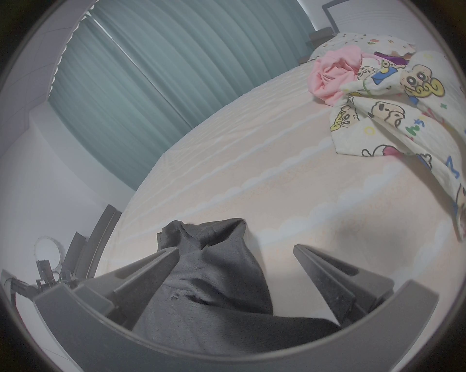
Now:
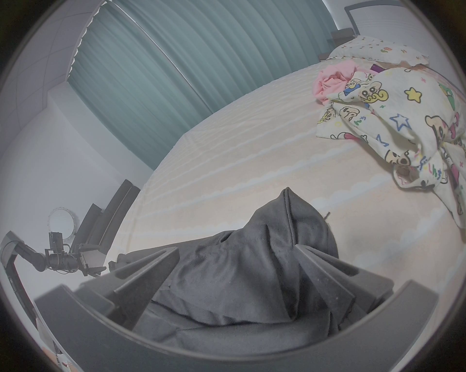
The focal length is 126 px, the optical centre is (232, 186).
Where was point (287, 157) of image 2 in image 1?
[295, 196]
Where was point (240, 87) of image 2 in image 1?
[219, 99]
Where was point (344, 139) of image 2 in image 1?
[382, 155]
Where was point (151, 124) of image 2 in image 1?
[130, 144]
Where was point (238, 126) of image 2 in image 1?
[215, 141]
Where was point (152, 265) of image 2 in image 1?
on the gripper
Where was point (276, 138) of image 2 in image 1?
[269, 158]
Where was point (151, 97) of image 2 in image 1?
[129, 116]
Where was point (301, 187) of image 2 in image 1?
hidden
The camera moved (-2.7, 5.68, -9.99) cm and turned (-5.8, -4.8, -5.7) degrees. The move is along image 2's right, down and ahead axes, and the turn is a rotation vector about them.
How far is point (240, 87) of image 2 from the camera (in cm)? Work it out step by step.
In image 1: (219, 99)
Lens distortion: too large to triangulate
Depth by eye ~ 112.0 cm
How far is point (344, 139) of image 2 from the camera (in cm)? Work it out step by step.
In image 1: (382, 155)
Lens distortion: too large to triangulate
Depth by eye ~ 16.1 cm
